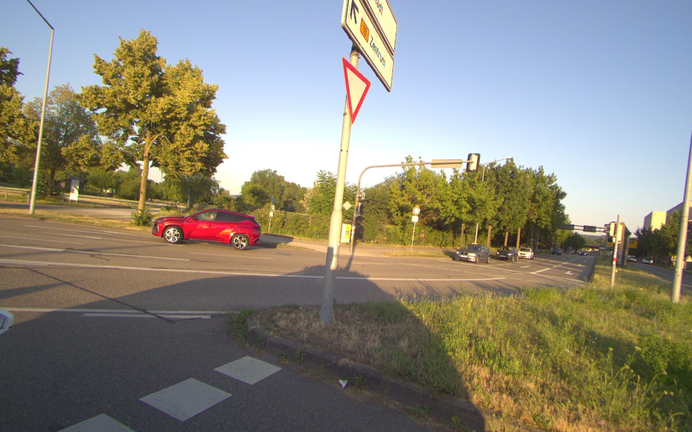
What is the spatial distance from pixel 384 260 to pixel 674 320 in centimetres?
1290

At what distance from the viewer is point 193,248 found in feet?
47.1

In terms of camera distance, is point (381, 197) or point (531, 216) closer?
point (381, 197)

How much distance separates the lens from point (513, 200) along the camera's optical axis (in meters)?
41.1

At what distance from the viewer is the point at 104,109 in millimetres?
20008

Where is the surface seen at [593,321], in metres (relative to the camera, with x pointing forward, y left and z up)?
(6.91, -4.79, -1.79)

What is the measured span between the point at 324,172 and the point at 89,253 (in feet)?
80.1

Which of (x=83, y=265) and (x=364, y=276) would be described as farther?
(x=364, y=276)

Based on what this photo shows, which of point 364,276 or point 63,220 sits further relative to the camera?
point 63,220

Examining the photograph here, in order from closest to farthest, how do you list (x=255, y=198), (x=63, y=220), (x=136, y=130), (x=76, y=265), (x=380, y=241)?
(x=76, y=265), (x=63, y=220), (x=136, y=130), (x=380, y=241), (x=255, y=198)

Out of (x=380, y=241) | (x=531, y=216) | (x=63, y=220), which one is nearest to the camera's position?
(x=63, y=220)

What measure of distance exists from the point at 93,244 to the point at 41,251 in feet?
8.31

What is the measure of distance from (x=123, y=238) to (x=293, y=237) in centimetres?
1335

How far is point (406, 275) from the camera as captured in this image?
13802 mm

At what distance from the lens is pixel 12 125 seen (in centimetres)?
1960

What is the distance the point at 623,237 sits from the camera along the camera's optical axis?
55.9ft

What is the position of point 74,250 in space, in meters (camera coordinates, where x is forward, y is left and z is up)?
(9.65, 7.42, -0.64)

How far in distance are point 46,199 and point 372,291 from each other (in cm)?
3077

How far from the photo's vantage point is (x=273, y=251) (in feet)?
57.2

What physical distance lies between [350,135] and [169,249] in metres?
10.6

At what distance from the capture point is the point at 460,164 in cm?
1902

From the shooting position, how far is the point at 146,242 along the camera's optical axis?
1397cm

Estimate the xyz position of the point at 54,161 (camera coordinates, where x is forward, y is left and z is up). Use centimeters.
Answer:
(2582, 2130, 447)
